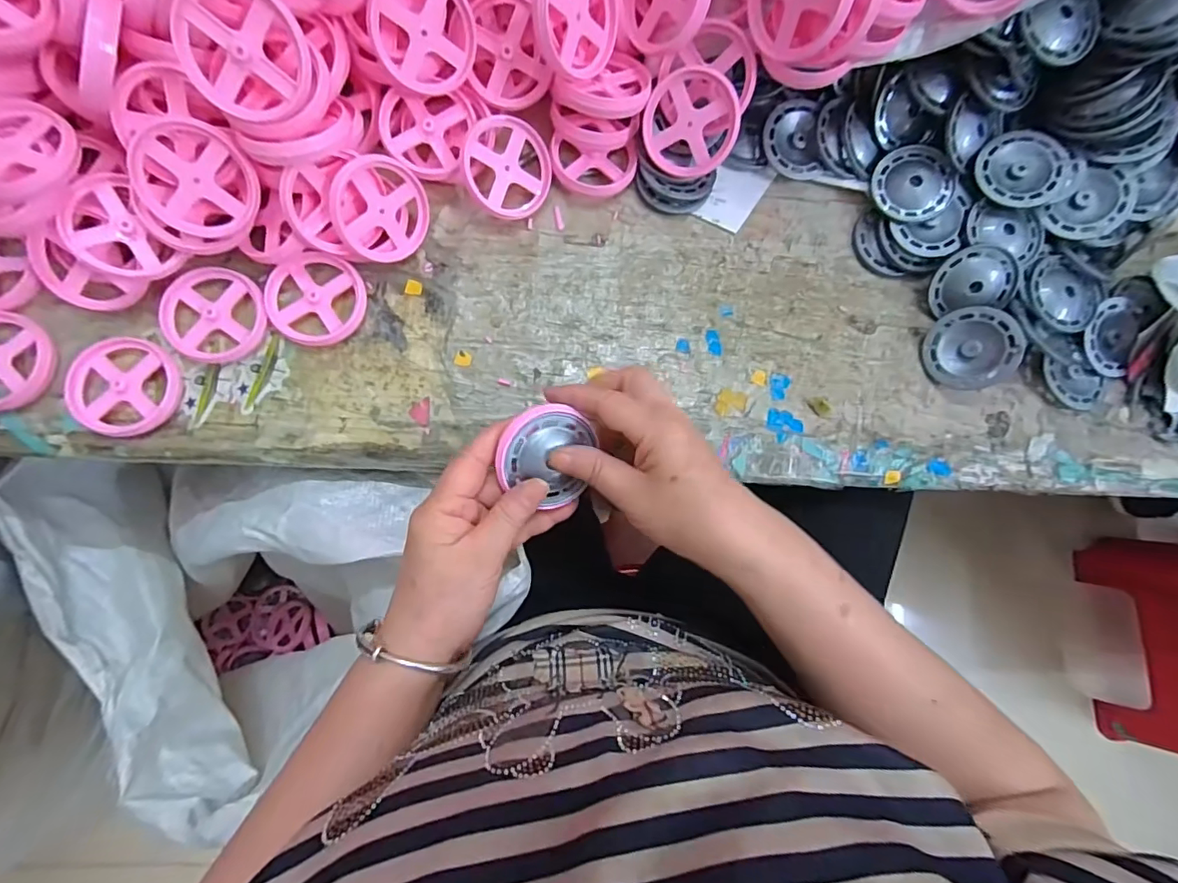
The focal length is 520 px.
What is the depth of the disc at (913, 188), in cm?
38.6
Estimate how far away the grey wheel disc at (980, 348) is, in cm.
37.3
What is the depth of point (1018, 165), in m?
0.362
